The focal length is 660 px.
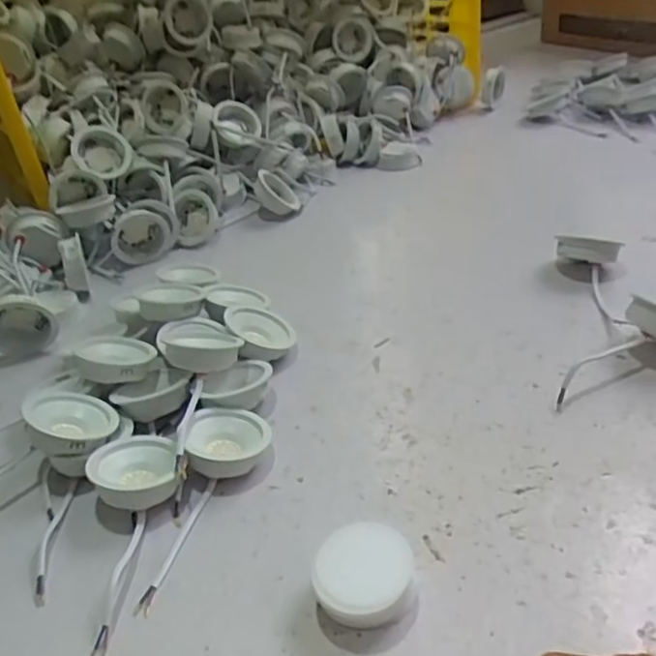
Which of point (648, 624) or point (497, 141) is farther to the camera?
point (497, 141)

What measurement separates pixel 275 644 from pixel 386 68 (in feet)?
3.17

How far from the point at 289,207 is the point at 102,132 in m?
0.26

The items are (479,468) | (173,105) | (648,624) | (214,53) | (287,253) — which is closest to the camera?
(648,624)

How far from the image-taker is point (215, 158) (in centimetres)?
92.0

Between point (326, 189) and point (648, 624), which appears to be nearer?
point (648, 624)

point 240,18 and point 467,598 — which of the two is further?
point 240,18

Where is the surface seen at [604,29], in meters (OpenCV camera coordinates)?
(0.584, -0.631, 1.394)

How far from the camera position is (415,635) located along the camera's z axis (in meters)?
0.39

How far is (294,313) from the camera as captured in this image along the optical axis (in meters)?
0.67

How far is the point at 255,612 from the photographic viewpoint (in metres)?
0.42

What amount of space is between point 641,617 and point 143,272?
0.64 m

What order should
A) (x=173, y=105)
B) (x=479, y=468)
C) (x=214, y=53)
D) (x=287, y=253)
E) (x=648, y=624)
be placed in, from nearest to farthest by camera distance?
1. (x=648, y=624)
2. (x=479, y=468)
3. (x=287, y=253)
4. (x=173, y=105)
5. (x=214, y=53)

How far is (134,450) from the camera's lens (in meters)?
0.51

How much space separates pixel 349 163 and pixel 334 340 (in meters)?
0.46

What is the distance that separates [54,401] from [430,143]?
74.9 cm

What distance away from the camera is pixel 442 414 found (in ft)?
1.80

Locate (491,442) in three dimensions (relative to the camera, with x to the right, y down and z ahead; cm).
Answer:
(12.7, 9.0, 51.5)

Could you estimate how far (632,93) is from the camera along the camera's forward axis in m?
1.09

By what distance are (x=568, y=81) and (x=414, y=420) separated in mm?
865

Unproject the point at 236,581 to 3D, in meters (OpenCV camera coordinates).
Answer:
(-0.061, 0.168, 0.437)

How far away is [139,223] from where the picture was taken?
0.81m

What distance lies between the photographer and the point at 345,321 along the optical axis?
0.67 metres
